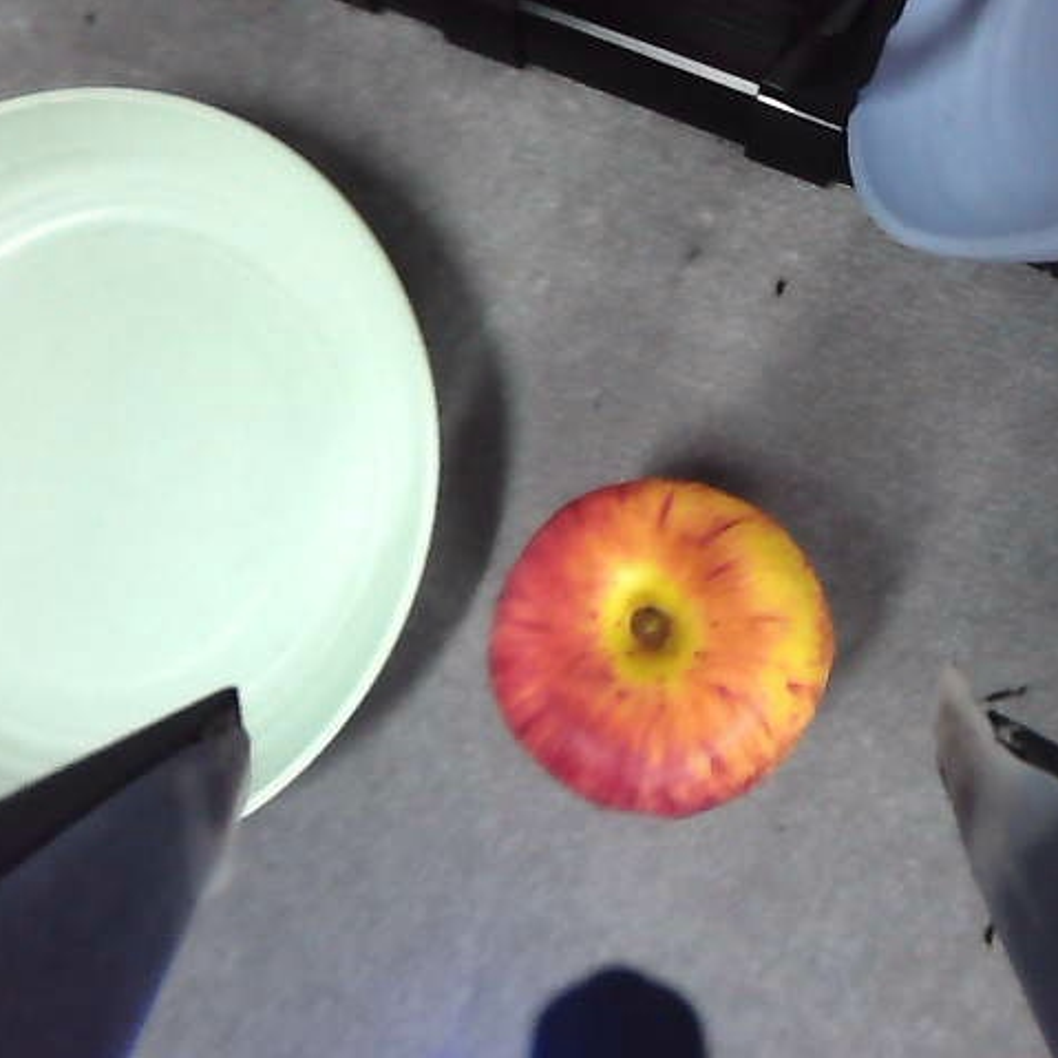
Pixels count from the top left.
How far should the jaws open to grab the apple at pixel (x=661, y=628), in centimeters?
6.5 cm
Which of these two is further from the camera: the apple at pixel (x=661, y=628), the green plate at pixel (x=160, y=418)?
the green plate
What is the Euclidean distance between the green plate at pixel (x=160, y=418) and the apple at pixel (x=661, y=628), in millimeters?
163 mm
